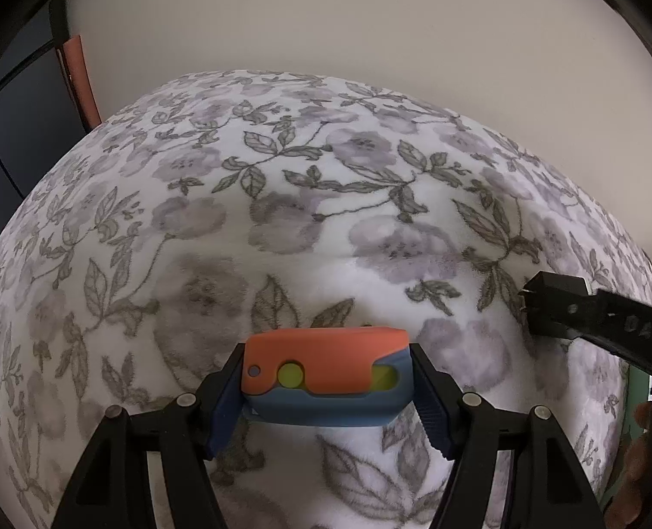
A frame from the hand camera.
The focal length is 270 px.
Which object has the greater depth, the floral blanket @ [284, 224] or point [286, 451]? I'd go with the floral blanket @ [284, 224].
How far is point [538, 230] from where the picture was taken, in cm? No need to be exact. Maybe 19 centimeters.
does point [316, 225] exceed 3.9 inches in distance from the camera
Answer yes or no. Yes
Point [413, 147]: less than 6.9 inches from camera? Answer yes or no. No
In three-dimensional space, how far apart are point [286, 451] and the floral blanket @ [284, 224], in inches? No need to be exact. Looks like 5 inches.
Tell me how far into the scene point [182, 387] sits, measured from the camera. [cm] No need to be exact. That's 11 centimeters.
